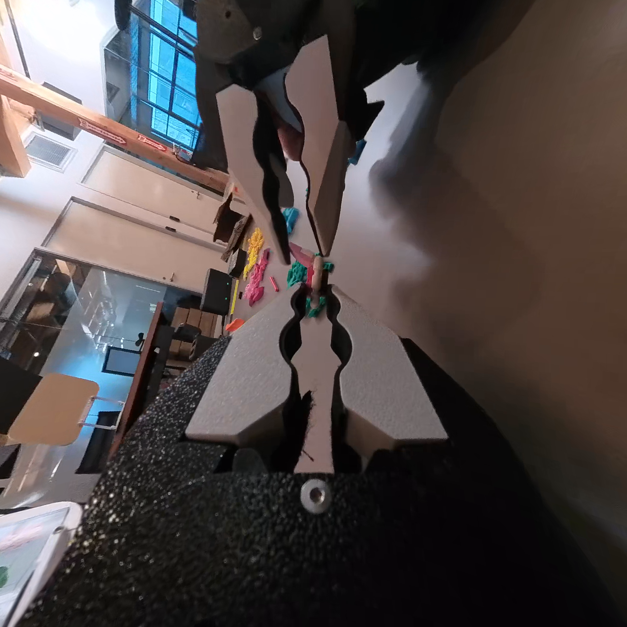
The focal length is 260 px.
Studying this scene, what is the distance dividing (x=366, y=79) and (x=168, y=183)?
566.7cm

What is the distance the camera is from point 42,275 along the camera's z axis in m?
3.274

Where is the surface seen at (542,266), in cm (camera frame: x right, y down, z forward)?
(8.6, -1.8, 9.8)

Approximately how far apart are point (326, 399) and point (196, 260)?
4783 millimetres

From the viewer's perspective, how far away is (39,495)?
267.1 cm

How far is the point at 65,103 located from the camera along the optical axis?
9.203 feet

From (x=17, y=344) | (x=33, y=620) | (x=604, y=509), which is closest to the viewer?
(x=33, y=620)

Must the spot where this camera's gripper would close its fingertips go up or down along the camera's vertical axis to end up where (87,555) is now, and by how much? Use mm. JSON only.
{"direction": "down", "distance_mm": 57}

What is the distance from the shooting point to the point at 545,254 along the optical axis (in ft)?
0.323

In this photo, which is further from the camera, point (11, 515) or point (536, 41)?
point (11, 515)

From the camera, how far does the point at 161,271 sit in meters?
4.044

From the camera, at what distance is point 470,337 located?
4.52 inches

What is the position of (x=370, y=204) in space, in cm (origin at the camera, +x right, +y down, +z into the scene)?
(4.6, -8.7, 21.0)

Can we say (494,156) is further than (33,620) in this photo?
Yes

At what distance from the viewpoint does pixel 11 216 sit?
3258mm

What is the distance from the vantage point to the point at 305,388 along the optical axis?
223mm

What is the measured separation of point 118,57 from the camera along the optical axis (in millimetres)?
4154

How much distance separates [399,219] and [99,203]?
515.0cm

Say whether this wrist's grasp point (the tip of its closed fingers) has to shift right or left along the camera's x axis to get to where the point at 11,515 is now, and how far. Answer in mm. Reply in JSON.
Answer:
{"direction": "left", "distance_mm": 443}

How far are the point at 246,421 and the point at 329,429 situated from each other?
0.128 m

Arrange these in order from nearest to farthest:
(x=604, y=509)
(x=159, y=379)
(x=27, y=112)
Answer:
(x=604, y=509)
(x=159, y=379)
(x=27, y=112)

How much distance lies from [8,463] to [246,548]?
1.935m

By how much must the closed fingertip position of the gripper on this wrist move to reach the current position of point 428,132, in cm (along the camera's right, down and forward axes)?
(7.5, -10.3, 2.0)

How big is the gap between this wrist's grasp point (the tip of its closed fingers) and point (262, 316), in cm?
5.3

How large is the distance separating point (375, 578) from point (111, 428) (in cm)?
173.5

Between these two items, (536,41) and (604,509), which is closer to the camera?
(604,509)

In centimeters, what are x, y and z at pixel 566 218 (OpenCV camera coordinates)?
(9.2, -3.4, 9.5)
